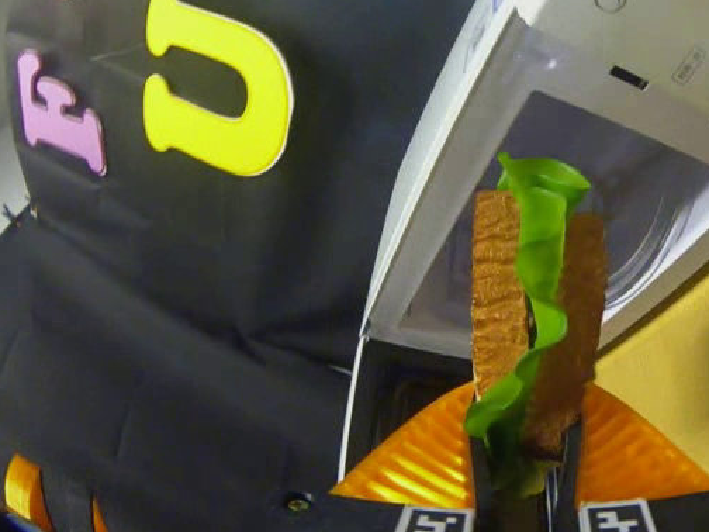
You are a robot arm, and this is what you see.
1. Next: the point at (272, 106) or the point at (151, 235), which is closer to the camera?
the point at (272, 106)
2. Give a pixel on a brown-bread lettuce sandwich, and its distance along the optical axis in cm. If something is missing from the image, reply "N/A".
(535, 299), 10.6 centimetres
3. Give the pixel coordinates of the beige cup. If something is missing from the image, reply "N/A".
N/A
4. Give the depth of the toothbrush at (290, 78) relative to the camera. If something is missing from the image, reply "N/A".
N/A
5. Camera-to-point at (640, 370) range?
34.8 centimetres
